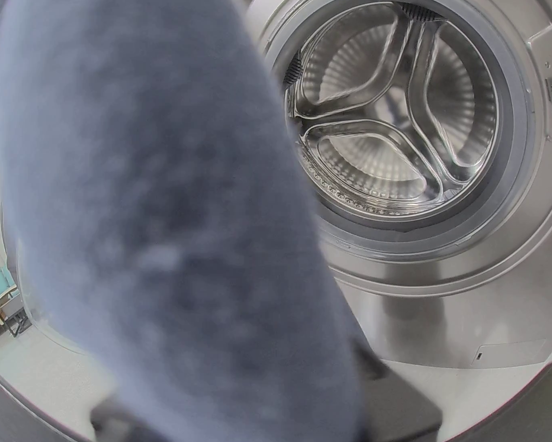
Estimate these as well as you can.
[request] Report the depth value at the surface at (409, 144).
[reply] 40.5 centimeters
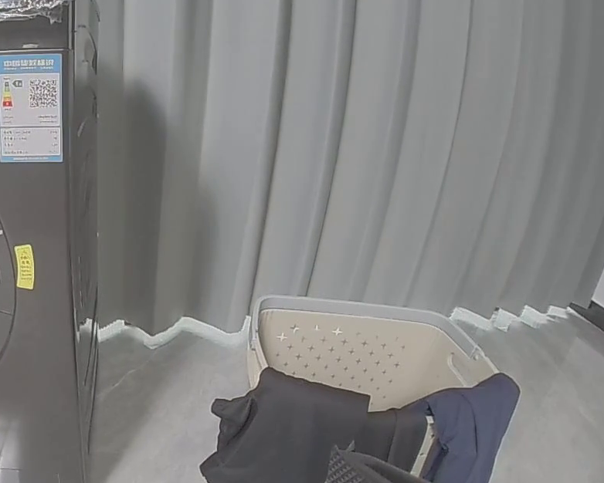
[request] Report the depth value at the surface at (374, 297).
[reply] 140.2 centimeters
